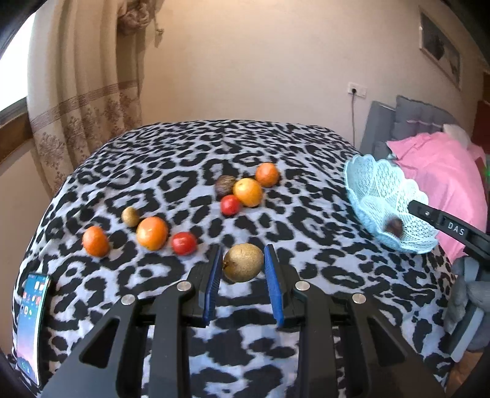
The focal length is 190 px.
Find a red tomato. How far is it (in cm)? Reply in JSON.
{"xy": [184, 242], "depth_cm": 19.9}
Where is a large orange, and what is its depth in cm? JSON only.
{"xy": [152, 232], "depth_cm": 19.6}
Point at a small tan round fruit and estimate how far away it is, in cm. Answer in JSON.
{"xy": [244, 260], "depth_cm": 11.8}
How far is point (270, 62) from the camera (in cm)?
94.5
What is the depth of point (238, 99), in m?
1.098
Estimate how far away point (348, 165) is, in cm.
28.9
